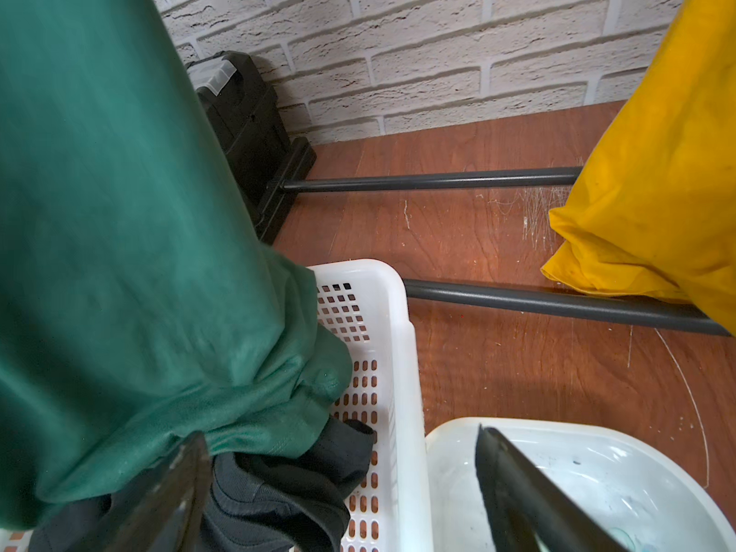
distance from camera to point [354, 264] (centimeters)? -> 27.0 centimeters
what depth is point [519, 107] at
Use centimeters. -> 49.1 centimeters
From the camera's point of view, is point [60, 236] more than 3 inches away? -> Yep
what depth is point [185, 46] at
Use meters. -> 0.512 meters
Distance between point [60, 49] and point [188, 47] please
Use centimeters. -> 57.1 centimeters
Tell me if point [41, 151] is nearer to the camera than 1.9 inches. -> Nope
